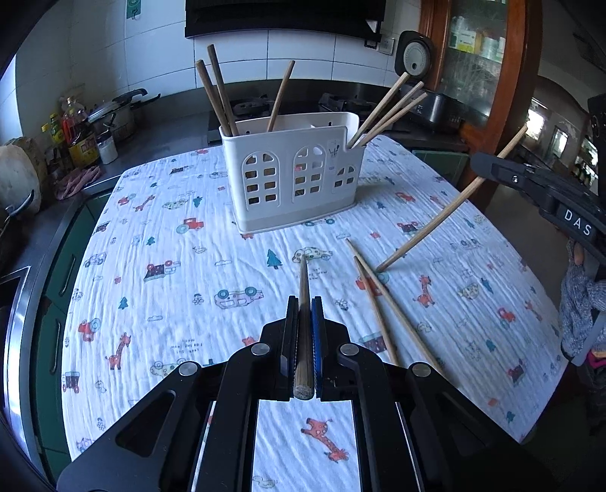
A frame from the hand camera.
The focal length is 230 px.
(1) From the camera, how far is the surface at (137, 159) in cm? Answer in a sentence.
Solution: The distance between the lens and the surface at (137, 159) is 54.2 cm.
(2) What is the depth value of the surface at (133, 331) in cm? Answer in a sentence.
Solution: The depth of the surface at (133, 331) is 20.5 cm.
(3) Give me the range from the camera to the surface at (244, 322). I need it in cm. Answer in a sentence.
Solution: The distance between the camera and the surface at (244, 322) comes out to 23.4 cm.
(4) What depth does the camera see the surface at (133, 386) at in cm? Answer in a sentence.
Solution: The distance from the camera to the surface at (133, 386) is 16.2 cm.
